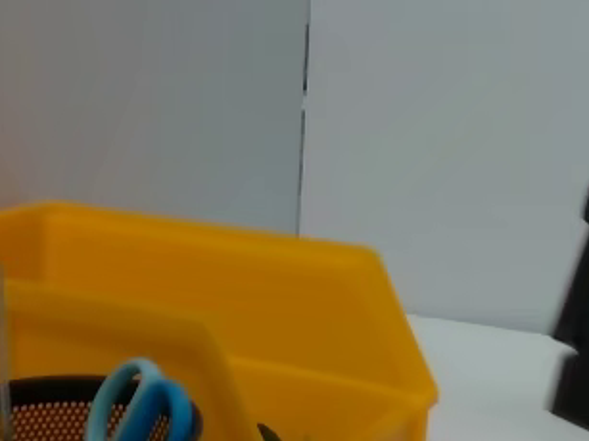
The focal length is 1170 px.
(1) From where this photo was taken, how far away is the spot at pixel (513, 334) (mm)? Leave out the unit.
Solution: 826
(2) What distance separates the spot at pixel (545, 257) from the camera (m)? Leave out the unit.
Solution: 0.827
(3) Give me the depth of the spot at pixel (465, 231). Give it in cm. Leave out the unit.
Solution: 84.5
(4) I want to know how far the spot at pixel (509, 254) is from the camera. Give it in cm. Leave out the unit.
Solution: 83.6
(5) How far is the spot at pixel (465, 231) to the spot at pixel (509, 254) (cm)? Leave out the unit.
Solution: 3.6
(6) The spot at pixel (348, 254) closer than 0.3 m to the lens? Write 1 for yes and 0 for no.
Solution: 0
